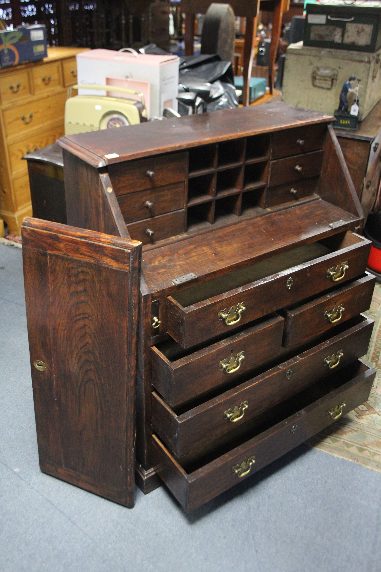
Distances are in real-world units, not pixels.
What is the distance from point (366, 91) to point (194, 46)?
12.4 feet

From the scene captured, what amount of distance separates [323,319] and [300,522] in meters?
0.68

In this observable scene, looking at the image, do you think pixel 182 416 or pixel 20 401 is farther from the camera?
pixel 20 401

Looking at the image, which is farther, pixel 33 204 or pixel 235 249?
pixel 33 204

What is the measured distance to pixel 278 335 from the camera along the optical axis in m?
1.70

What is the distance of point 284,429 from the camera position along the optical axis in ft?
5.79

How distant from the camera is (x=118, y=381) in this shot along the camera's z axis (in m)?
1.53

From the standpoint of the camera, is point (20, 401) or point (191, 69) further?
point (191, 69)

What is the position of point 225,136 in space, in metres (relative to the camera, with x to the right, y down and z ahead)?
(0.12, -0.49, 1.70)

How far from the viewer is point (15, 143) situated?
10.6ft

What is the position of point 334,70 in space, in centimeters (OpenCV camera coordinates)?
(78, -116, 279)

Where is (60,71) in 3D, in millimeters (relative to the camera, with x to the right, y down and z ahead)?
(-898, -1484, 3584)

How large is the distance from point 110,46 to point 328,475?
4.60 m

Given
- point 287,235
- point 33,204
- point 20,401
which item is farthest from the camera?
point 33,204

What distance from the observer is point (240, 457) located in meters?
1.65

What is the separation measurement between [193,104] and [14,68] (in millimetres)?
1658

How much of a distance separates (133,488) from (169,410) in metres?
0.34

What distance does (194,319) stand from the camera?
4.83ft

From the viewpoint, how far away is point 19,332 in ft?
8.32

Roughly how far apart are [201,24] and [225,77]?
3580 mm

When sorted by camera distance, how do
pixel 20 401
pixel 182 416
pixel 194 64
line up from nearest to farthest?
pixel 182 416 < pixel 20 401 < pixel 194 64

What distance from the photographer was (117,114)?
2430 millimetres

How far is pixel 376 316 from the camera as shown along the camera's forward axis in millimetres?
2730
